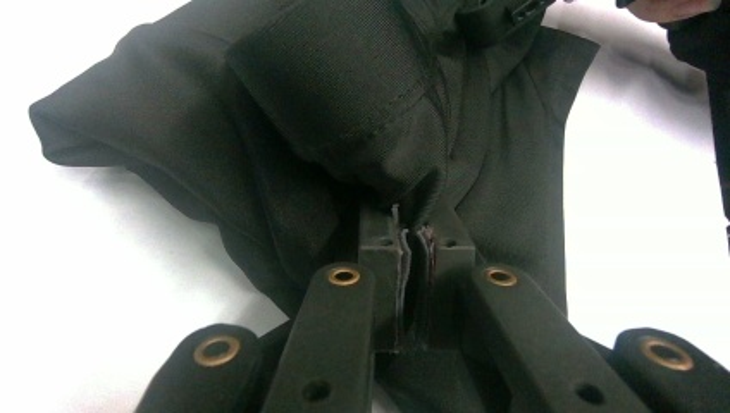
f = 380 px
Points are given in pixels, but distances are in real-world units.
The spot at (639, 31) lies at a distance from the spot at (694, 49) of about 50 millimeters.
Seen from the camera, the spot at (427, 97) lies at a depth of 92 millimeters.
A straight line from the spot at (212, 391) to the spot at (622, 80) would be 269 millimeters long.
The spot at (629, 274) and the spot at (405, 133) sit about 122 millimeters from each other.
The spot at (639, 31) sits 267 millimeters from the camera.
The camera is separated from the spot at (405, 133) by 88 millimeters.
